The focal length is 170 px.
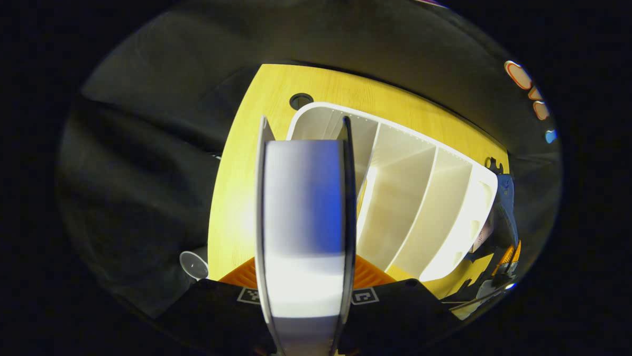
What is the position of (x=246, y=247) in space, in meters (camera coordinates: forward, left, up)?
(0.338, 0.159, -0.184)

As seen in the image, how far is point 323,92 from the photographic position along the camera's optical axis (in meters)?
0.375

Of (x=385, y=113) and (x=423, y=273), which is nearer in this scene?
(x=423, y=273)

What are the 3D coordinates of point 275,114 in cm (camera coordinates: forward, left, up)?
(36.2, 9.2, 16.8)

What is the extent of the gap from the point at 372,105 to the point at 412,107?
0.135 m

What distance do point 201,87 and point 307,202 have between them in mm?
423

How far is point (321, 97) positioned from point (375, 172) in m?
0.242

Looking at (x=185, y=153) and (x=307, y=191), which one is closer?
(x=307, y=191)

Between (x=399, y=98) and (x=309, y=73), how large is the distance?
0.259m

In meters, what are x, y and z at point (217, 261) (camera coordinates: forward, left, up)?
(0.331, 0.249, -0.245)

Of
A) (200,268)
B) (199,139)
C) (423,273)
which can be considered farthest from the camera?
(200,268)

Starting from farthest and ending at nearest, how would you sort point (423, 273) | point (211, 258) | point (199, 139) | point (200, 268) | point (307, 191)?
1. point (200, 268)
2. point (199, 139)
3. point (211, 258)
4. point (423, 273)
5. point (307, 191)

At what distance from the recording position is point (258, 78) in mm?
360

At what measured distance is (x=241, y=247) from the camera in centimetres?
33.8

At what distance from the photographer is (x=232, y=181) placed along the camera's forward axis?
0.341 metres

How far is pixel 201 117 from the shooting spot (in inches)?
15.01

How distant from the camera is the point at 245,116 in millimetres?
354

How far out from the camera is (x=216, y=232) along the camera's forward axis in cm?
33.0

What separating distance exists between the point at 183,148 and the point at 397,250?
619 mm

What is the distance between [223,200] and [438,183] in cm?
44.8

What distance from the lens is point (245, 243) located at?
13.33 inches

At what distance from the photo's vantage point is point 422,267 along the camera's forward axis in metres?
0.217

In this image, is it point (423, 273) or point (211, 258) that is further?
point (211, 258)
